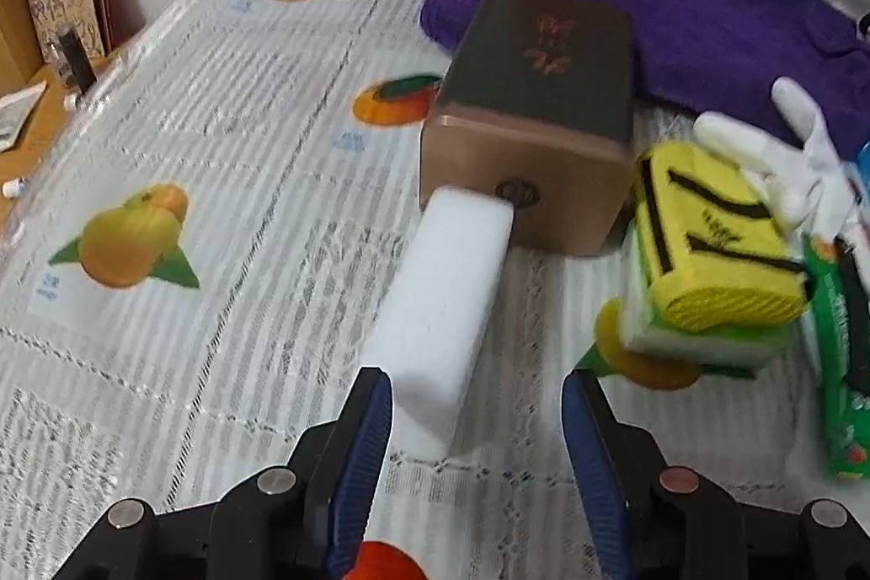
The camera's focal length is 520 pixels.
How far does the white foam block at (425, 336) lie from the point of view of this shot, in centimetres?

15.0 centimetres

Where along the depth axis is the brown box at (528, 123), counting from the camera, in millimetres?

183 millimetres

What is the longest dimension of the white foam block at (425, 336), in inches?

3.6 inches

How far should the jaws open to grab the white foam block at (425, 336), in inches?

1.3 inches

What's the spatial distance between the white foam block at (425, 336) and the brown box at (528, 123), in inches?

3.4 inches

